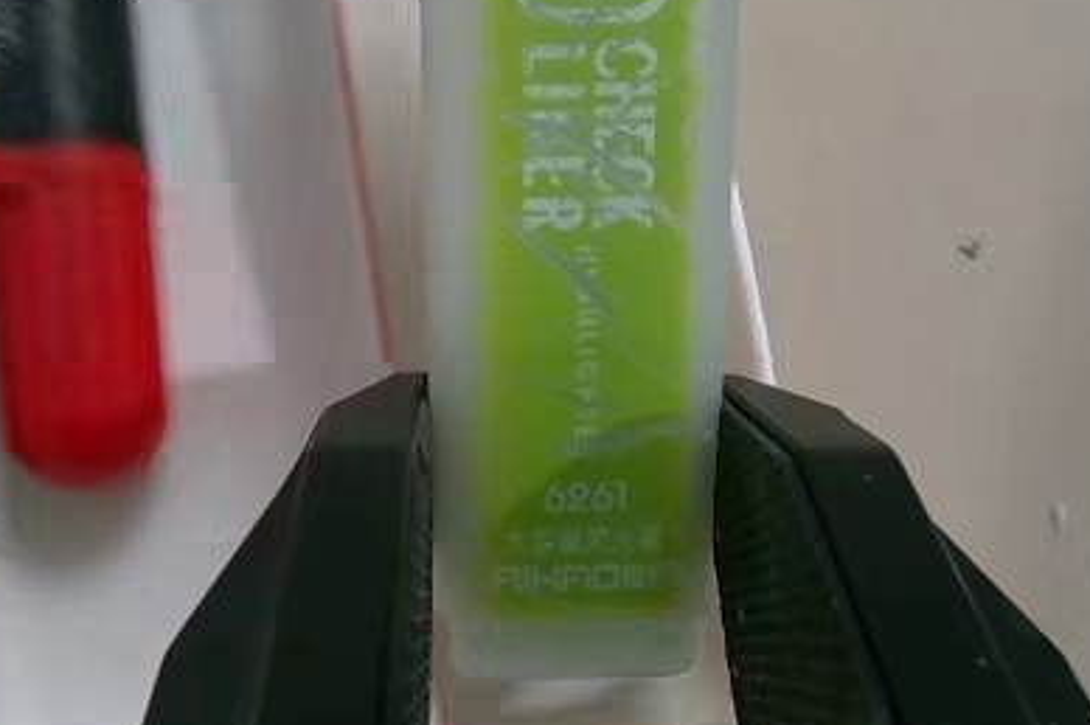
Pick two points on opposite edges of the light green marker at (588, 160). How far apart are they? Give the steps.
Actual span ≈ 2.4 cm
Endpoints: (431, 160), (729, 160)
Apparent span = 729 − 431 = 298 px
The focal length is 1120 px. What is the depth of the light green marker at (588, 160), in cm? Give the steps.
Distance from the camera = focal length × actual span / apparent span = 1120 × 2.4 / 298 = 9.0 cm
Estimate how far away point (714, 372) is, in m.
0.092
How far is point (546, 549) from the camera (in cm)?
9.5
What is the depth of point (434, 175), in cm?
9.2
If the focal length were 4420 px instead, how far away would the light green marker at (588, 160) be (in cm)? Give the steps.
Distance from the camera = focal length × actual span / apparent span = 4420 × 2.4 / 298 = 35.6 cm
